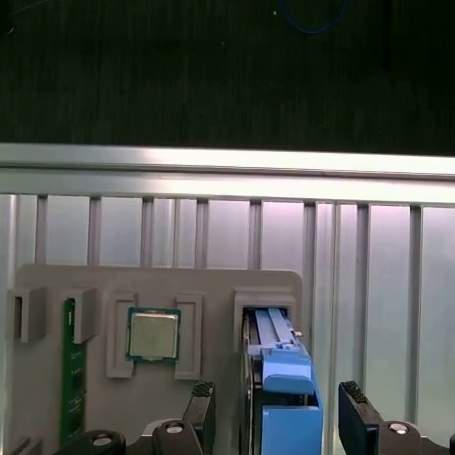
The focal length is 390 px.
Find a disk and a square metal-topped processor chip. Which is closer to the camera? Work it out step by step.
Disk: at (281, 377), depth ≈ 12.8 cm
Square metal-topped processor chip: at (153, 333), depth ≈ 26.6 cm
Depths: 12.8 < 26.6
Closer: disk
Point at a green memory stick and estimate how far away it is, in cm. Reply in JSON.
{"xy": [74, 371], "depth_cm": 26.3}
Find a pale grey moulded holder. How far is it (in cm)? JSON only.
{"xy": [223, 283], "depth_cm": 28.0}
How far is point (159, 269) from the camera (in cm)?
28.0
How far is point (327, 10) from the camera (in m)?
1.11
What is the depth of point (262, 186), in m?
0.29
